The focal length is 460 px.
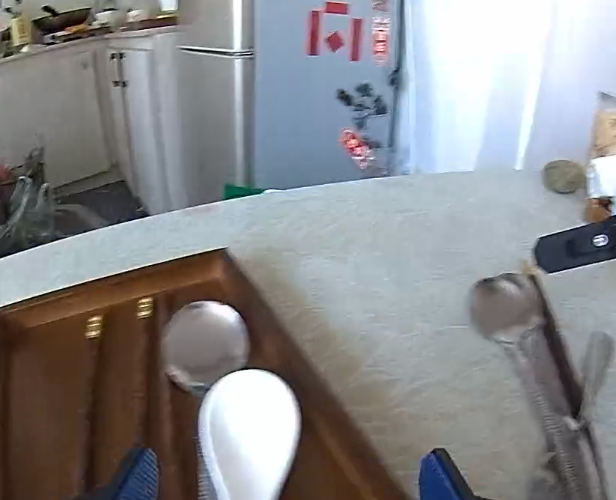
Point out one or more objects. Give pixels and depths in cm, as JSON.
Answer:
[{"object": "fridge", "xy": [310, 25], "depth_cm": 86.7}, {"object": "white ceramic spoon", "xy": [247, 496], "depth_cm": 16.3}, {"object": "table", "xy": [400, 257], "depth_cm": 38.0}, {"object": "metal spoon", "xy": [206, 335], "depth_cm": 24.1}]

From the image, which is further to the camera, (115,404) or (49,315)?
(49,315)

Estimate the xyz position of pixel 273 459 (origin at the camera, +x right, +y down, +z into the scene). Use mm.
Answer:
(-14, 89, 181)

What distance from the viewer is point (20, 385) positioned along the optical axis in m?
0.221

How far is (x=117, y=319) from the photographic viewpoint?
0.277 metres

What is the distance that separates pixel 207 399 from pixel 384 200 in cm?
33.2

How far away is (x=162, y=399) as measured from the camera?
0.730 ft

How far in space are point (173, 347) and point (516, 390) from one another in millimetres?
202

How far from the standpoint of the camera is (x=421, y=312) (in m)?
0.312

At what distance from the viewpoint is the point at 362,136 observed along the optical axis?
3.470 ft

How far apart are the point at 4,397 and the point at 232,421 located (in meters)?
0.140

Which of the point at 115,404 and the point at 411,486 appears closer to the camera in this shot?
the point at 411,486

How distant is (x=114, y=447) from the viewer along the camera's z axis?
0.193m

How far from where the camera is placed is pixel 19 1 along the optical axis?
1584 millimetres

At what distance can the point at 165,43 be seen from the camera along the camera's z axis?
3.635 ft

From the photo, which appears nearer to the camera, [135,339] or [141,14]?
[135,339]

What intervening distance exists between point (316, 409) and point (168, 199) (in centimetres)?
124.7

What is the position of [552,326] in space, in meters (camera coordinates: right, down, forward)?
(0.178, 0.049, 0.298)
